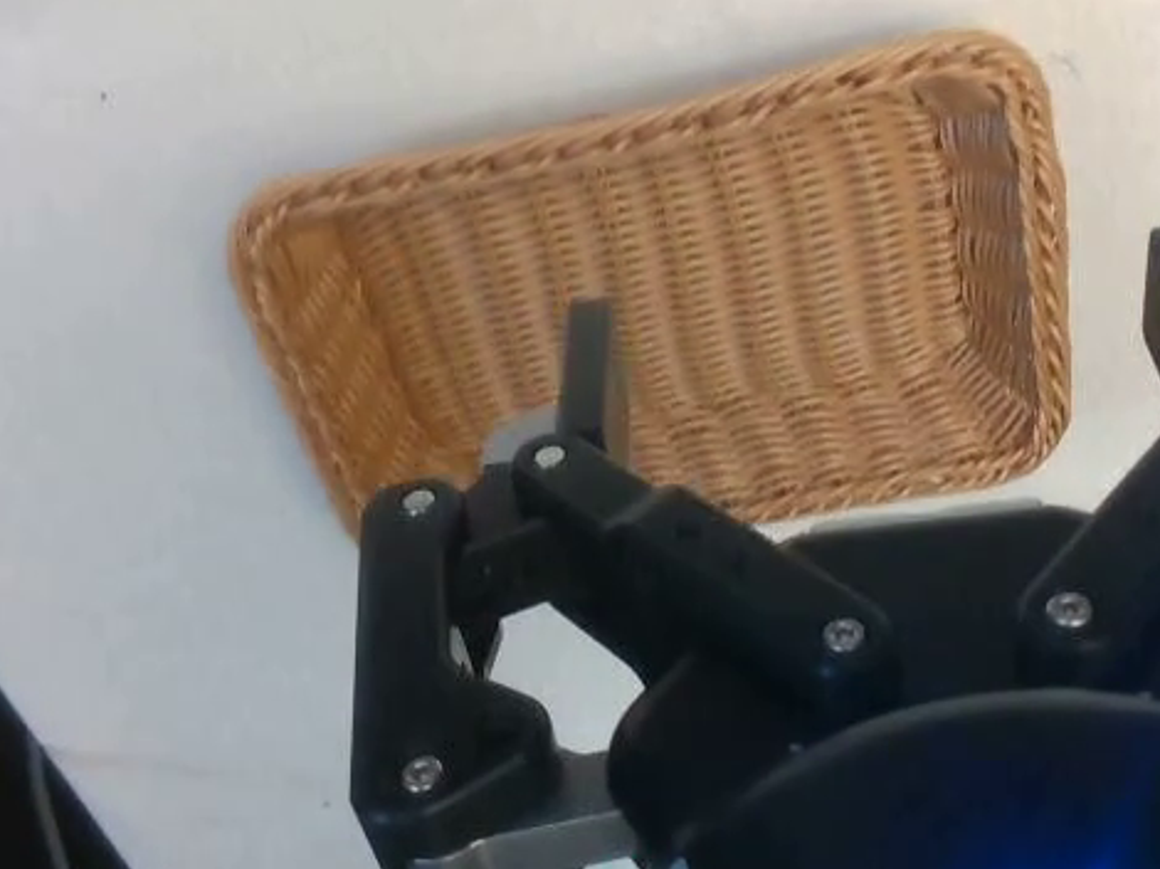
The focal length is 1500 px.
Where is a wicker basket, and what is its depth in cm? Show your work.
Position in the image: (825, 243)
Opposite edges: (292, 409), (1066, 236)
Span in pixels = sqrt((1066 - 292)**2 + (409 - 236)**2) = 793 px
True span ~ 29.7 cm
Depth = focal length * true span / span in pixels = 1500 * 29.7 / 793 = 56.2 cm
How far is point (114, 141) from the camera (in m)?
0.570
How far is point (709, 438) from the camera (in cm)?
65.0
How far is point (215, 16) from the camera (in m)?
0.542
